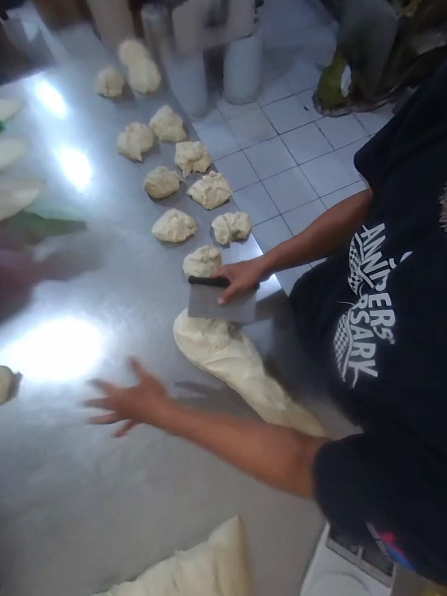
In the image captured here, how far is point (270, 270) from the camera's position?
1.699 ft

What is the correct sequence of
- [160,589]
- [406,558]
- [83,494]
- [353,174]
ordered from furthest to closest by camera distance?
1. [353,174]
2. [83,494]
3. [160,589]
4. [406,558]

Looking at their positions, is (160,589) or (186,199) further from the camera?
(186,199)

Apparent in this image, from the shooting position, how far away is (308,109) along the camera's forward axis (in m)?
2.03

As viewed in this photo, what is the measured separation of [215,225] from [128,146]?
423mm

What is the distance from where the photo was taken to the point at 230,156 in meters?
1.89

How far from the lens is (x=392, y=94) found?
1836mm

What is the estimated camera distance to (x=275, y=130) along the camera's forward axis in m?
1.93

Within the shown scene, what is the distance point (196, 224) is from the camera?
731mm

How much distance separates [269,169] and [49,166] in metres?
1.45

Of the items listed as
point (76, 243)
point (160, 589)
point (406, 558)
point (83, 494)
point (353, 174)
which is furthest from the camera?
point (353, 174)

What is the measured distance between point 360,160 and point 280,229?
1.45 m

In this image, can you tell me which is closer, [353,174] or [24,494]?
[24,494]

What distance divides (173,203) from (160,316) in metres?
0.34

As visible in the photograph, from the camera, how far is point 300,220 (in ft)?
5.84

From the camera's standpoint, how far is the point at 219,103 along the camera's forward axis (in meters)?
2.01

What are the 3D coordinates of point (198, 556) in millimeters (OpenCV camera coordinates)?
(-52, 534, 514)

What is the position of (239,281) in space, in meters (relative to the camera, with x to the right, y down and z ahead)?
(0.033, -0.035, 0.523)

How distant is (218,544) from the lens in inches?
20.69

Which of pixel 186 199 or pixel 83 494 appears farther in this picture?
pixel 186 199

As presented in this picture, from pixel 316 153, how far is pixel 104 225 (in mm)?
1743

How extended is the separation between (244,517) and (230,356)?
35.7cm

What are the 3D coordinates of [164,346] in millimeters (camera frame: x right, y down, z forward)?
(-160, 130, 669)
